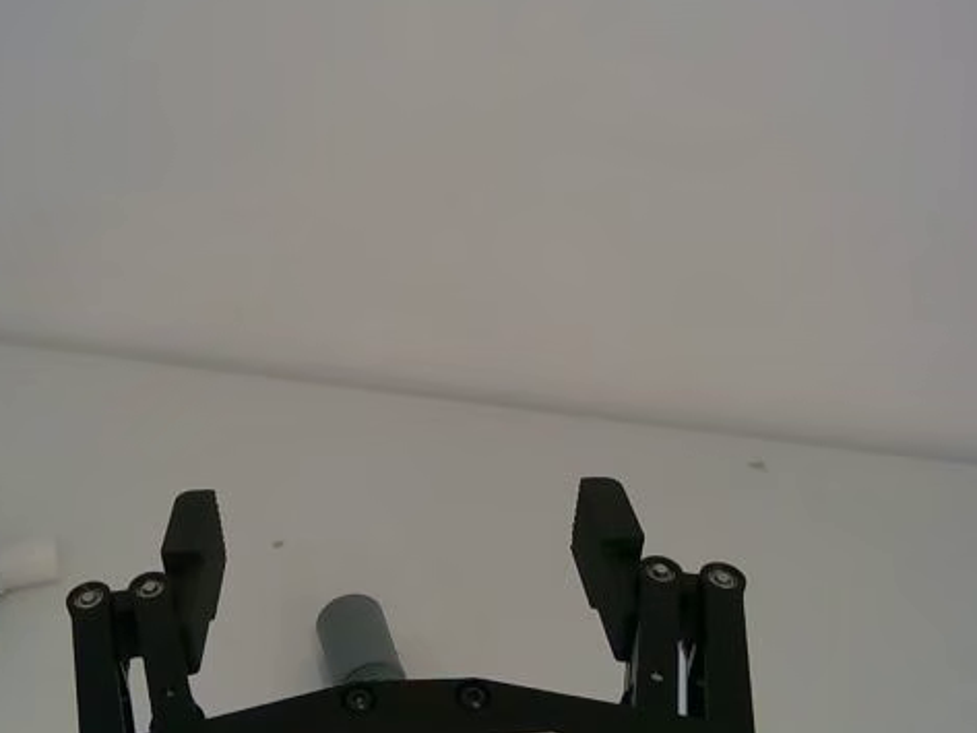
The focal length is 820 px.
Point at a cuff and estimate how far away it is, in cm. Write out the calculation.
Location: (362, 641)
Endpoints: (320, 643), (391, 635)
Apparent size = √((391 - 320)² + (643 - 635)²) = 71 px
Real size ≈ 2.7 cm
Depth = focal length · real size / apparent size = 820 · 2.7 / 71 = 31.2 cm
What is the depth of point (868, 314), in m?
0.415
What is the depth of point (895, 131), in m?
0.366
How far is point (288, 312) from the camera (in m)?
0.481
